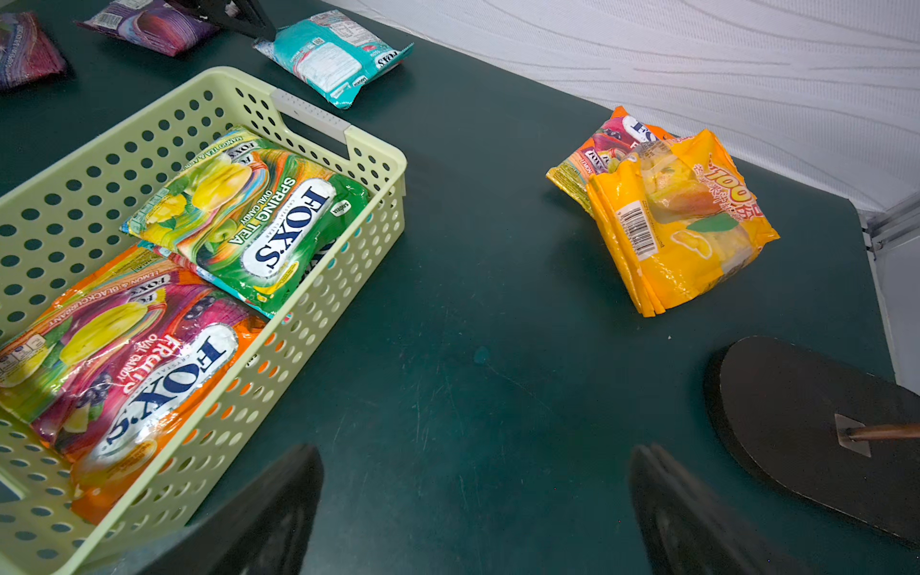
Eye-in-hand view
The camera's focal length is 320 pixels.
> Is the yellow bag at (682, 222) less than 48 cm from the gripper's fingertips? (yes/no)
Yes.
